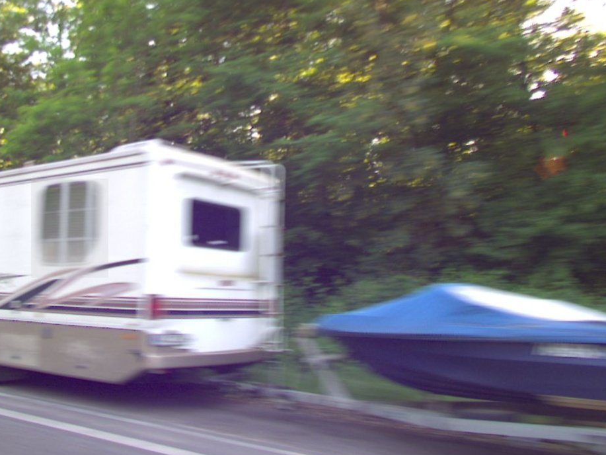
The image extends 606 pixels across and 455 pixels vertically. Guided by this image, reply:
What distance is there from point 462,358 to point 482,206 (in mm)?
11402

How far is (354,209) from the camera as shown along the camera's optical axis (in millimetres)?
15768

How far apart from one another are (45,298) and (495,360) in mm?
5451

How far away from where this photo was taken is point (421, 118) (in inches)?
546

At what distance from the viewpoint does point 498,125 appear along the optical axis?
17107 mm

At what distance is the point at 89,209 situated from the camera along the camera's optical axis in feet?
26.0

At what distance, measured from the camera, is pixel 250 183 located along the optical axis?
29.5 ft

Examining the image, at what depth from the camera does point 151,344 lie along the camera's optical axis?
7.20m

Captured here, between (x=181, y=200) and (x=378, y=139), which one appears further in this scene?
(x=378, y=139)

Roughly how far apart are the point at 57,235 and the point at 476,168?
8.61m

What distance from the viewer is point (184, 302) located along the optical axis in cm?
756

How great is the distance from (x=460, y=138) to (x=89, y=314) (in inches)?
446

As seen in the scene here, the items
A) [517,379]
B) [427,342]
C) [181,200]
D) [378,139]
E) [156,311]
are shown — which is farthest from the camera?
[378,139]

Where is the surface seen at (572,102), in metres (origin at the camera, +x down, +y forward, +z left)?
(-2.57, 15.78, -5.64)

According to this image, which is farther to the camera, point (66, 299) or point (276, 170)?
point (276, 170)

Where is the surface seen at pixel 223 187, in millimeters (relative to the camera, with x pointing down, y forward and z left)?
(-503, 8527, 1046)

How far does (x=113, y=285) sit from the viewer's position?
24.7ft

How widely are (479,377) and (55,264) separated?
5202 mm

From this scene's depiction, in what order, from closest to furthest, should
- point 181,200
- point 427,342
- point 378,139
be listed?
point 427,342
point 181,200
point 378,139

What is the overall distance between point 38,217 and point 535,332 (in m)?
6.09

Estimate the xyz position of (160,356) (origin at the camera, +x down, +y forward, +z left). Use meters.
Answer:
(1.41, 7.26, 1.60)

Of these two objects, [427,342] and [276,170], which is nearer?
[427,342]

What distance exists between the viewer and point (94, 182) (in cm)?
790
